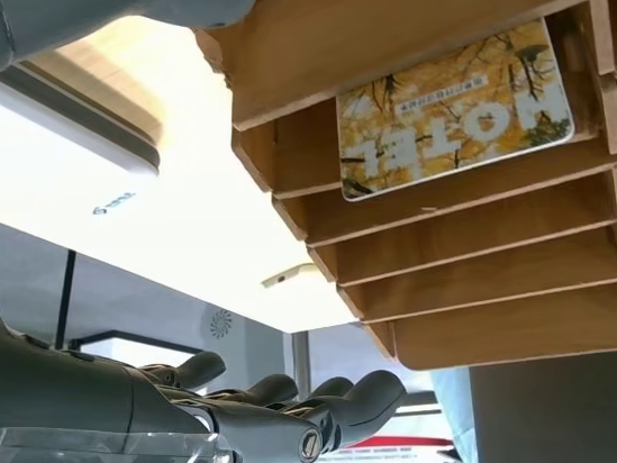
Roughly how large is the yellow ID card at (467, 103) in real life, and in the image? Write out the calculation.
Actual span ≈ 5.4 cm
Edges: (340, 140), (559, 78)
Span in the image = √((559 − 340)² + (140 − 78)²) = 228 px
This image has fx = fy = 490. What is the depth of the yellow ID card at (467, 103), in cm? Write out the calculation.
Distance = focal length × actual span / span in the image = 490 × 5.4 / 228 = 11.6 cm
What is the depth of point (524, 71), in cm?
11.3
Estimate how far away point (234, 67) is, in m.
0.16
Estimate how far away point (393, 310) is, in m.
0.21
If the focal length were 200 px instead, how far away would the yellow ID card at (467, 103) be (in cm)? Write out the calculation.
Distance = focal length × actual span / span in the image = 200 × 5.4 / 228 = 4.7 cm
